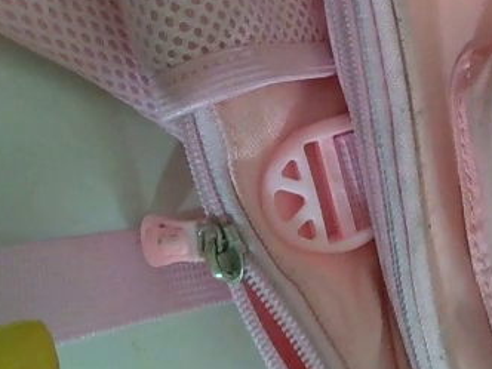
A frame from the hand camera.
Question: How much does the wrist need to advance for the fingertips to be even with the round pink buckle near <320, 202>?
[A] 3.5in
[B] 2.2in
Answer: B

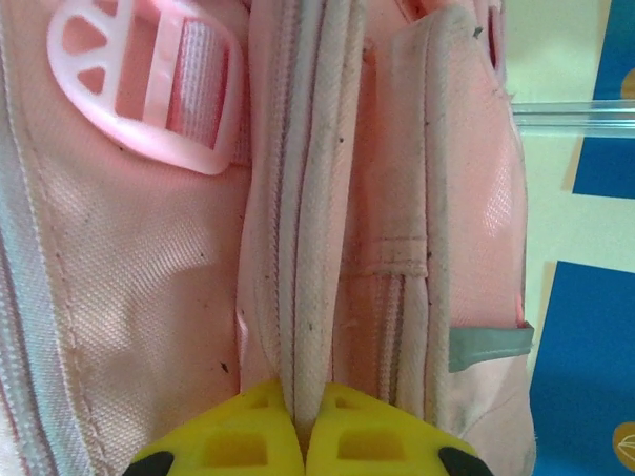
Question: How much does the wrist need to advance for the fingertips to be even with the glossy plastic buckle near <146, 89>?
Answer: 0.7in.

